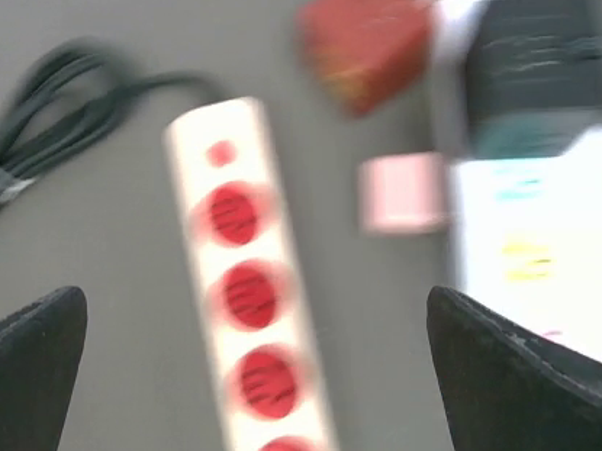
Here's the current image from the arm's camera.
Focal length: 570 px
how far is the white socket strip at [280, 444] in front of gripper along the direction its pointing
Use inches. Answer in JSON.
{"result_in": 0.5}
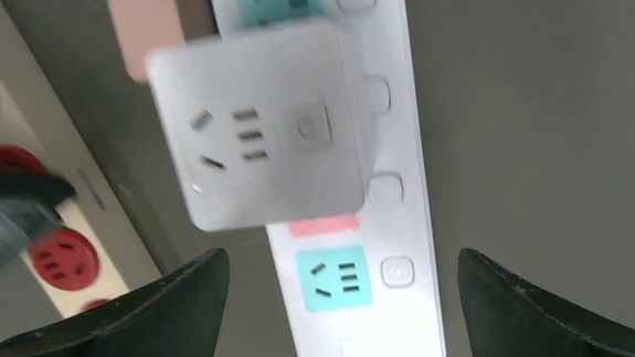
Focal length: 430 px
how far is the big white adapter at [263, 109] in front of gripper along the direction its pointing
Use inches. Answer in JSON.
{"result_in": 0.9}
